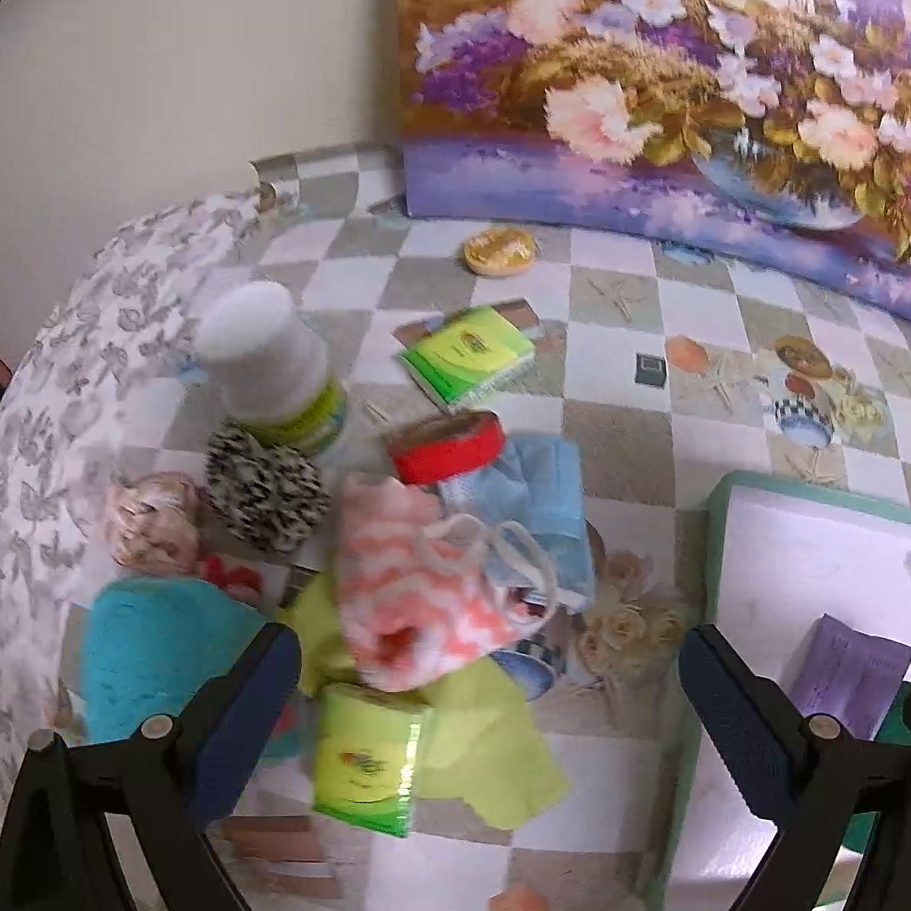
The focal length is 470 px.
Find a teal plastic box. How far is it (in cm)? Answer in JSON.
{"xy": [160, 650], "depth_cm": 13.3}
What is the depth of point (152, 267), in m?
0.359
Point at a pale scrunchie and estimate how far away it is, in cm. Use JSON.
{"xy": [154, 518], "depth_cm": 21.9}
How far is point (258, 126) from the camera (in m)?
0.342
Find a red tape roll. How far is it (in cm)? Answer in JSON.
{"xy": [447, 446], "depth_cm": 21.1}
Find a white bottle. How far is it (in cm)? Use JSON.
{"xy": [267, 370], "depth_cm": 18.0}
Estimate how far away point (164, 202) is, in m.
0.409
